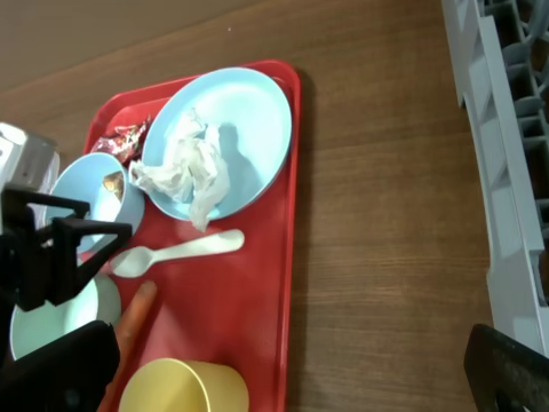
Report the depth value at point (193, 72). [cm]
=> 48.5 cm.
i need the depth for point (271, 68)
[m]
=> 0.423 m.
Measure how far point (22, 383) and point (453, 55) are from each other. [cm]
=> 38.7 cm.
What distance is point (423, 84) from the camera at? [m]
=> 0.355 m.
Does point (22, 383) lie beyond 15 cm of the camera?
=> No.
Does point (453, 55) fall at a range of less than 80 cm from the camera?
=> Yes.
